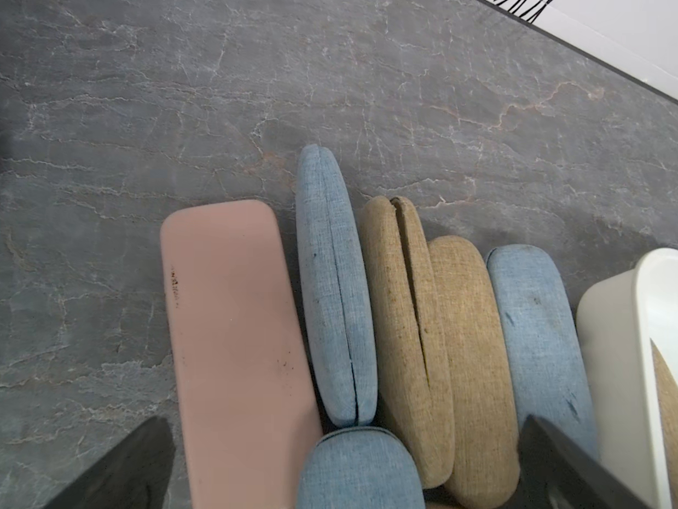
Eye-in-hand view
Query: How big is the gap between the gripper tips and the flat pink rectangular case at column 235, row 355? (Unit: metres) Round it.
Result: Approximately 0.12 m
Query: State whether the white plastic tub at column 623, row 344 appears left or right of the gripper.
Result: Right
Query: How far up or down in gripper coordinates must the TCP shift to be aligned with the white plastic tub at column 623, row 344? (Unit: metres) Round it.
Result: 0.10 m down
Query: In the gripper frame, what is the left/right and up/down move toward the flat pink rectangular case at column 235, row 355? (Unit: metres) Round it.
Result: 0.06 m to the left, 0.06 m down
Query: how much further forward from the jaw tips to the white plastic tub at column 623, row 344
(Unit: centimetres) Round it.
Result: Approximately 13 cm
